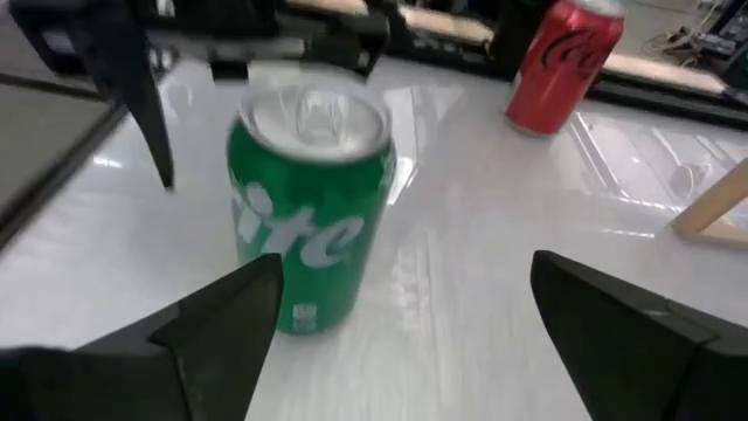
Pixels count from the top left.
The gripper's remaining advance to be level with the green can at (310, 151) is 1.0 inches.
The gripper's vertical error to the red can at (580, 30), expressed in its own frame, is 3.3 inches up.
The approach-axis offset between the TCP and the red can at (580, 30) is 9.8 inches.
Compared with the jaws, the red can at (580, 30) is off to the right.
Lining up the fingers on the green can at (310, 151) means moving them 1.2 inches to the left and 1.2 inches up.
